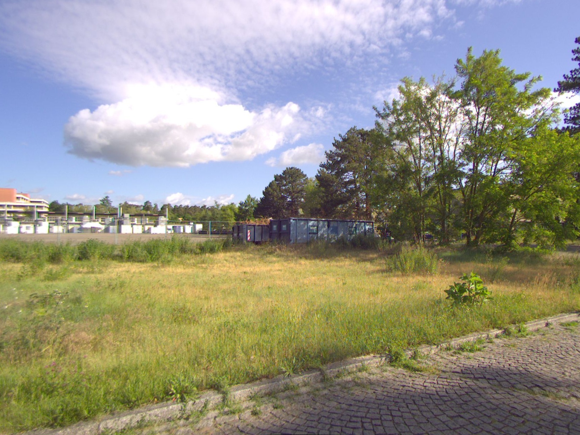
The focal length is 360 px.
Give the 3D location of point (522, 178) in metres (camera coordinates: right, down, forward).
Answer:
(9.99, -1.59, 14.94)

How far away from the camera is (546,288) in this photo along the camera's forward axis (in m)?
7.43

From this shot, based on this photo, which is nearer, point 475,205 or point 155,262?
point 155,262

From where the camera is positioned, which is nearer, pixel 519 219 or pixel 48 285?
pixel 48 285

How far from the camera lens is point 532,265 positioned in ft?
41.2

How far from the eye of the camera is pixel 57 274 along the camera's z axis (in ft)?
32.7

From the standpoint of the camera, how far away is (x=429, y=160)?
2172cm

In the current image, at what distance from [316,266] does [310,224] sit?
903 cm

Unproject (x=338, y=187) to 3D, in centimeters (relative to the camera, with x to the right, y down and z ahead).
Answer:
(812, -479, 5875)

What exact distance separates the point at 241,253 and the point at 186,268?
13.6ft

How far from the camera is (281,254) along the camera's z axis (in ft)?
52.5

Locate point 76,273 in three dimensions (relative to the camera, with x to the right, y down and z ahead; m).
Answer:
(-6.38, 1.61, 10.97)

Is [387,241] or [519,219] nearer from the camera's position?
[519,219]

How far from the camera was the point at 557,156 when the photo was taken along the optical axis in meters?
13.7

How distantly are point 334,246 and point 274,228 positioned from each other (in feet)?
13.4

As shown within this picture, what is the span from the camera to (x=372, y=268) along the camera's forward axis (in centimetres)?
1165

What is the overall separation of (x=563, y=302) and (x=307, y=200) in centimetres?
6959

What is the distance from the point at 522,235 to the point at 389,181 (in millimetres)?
6764

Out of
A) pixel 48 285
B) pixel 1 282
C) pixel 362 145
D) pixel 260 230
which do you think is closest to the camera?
pixel 1 282

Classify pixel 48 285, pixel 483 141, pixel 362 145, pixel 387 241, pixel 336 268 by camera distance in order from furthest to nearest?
pixel 362 145
pixel 387 241
pixel 483 141
pixel 336 268
pixel 48 285

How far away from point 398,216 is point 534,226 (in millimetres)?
6245

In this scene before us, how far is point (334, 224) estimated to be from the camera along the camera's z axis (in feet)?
72.0

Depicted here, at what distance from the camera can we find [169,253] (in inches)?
605
